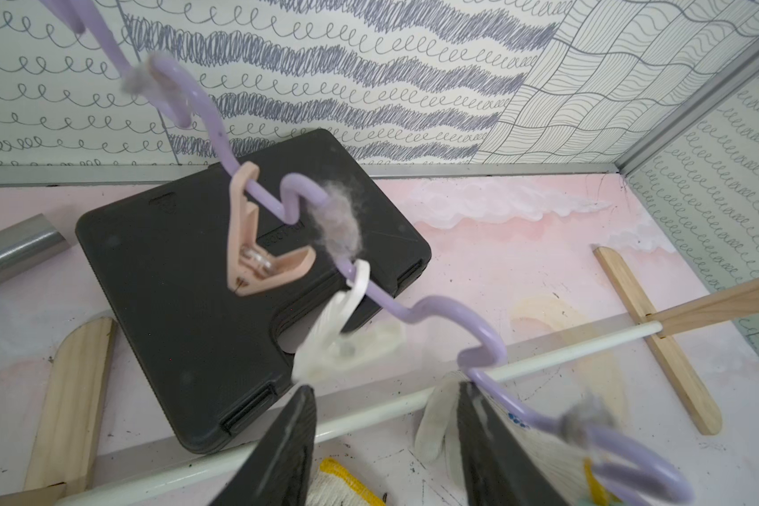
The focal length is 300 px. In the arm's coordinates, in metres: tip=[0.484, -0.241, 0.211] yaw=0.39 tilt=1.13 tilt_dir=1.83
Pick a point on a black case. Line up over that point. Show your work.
Black case: at (202, 334)
Going straight down, the gripper lands at: (327, 442)
Error right in the picture: about -0.096 m
Error up in the picture: about 0.053 m
Picture right, in the arm's axes = (cos(yaw), sin(yaw)) = (cos(0.39), sin(0.39)) = (0.925, 0.380)
Picture up, in the arm's axes = (-sin(yaw), cos(yaw)) = (-0.380, 0.925)
Move = error right * picture right + error up * picture up = -0.096 * (0.925, 0.380) + 0.053 * (-0.380, 0.925) = (-0.109, 0.013) m
Goal = tip + move = (0.484, -0.241) + (-0.109, 0.013) = (0.375, -0.228) m
Distance to move = sqrt((-0.109)^2 + 0.013^2) = 0.110 m
Lined up already (within 0.02 m)? 0.110 >= 0.02, so no
